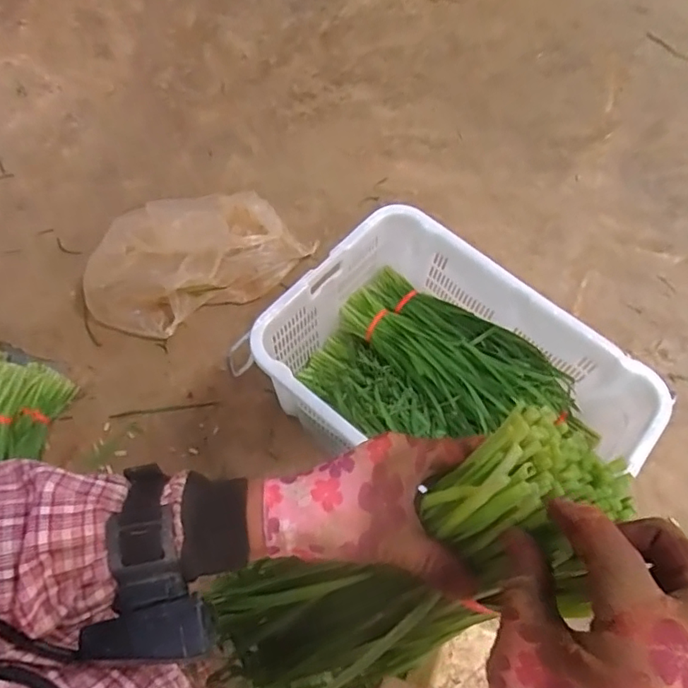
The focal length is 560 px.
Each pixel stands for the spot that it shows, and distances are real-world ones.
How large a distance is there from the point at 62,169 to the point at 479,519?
1.700m

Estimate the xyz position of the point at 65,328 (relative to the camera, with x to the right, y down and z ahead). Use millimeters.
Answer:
(-693, -40, 1389)

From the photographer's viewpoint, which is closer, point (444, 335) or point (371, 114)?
point (444, 335)

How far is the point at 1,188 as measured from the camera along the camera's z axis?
155.4 centimetres

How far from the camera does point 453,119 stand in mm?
1814

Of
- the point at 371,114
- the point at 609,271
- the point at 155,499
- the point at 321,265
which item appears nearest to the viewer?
the point at 155,499

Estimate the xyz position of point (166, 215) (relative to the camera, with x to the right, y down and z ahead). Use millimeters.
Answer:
(-460, -332, 1447)

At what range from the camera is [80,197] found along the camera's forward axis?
5.148ft

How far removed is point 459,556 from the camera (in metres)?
0.316

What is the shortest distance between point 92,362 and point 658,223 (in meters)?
1.624

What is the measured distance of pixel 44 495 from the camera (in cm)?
29.9

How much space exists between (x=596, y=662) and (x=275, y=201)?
154.1 centimetres

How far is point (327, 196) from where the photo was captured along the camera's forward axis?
1.647 m

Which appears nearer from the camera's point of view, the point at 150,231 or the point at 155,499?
the point at 155,499

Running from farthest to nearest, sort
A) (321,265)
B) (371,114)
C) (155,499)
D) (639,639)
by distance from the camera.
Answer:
(371,114) → (321,265) → (155,499) → (639,639)

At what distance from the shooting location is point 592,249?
1605 mm

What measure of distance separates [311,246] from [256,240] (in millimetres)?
150

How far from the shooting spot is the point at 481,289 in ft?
3.893

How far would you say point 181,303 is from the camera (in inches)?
54.88

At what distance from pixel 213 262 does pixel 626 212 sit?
1.213 m

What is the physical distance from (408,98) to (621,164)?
0.710 meters

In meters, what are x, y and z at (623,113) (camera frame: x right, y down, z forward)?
(0.927, -0.765, 1.853)

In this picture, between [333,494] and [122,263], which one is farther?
[122,263]
